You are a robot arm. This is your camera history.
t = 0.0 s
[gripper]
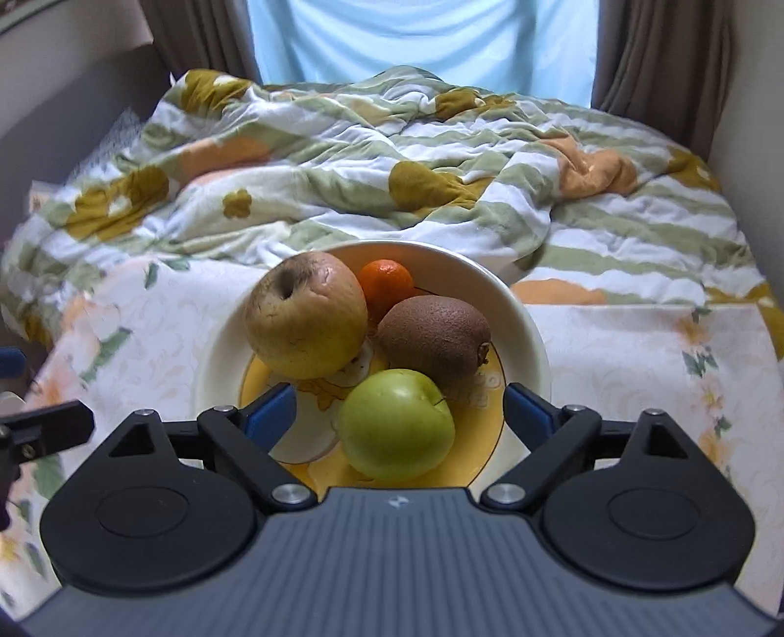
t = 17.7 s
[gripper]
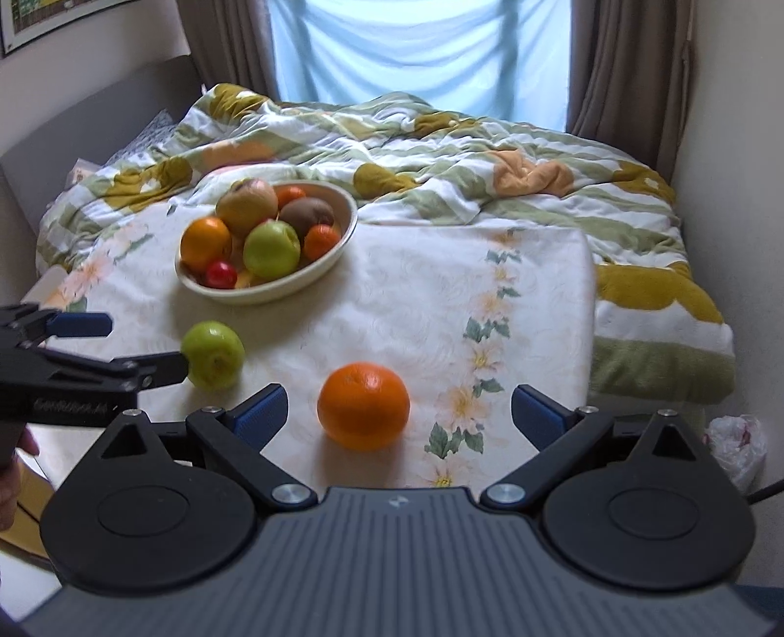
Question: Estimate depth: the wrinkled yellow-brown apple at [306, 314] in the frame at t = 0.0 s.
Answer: The depth of the wrinkled yellow-brown apple at [306, 314] in the frame at t = 0.0 s is 17.4 centimetres.

